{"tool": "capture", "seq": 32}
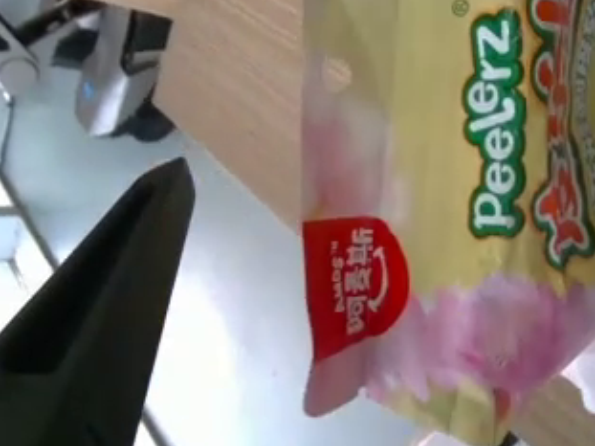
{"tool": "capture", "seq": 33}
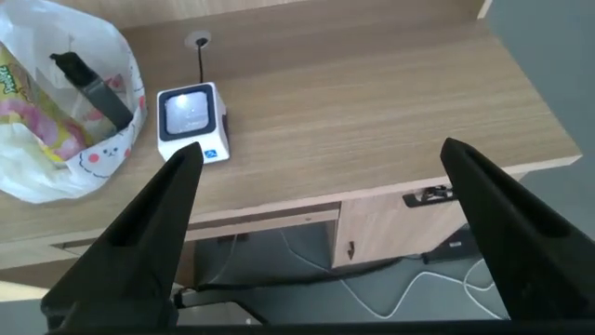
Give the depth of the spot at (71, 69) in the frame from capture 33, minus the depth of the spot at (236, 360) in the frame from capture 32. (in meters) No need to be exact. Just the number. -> -1.18
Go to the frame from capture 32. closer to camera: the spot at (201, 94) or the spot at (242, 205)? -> spot at (201, 94)
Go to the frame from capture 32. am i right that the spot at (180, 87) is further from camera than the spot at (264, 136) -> yep
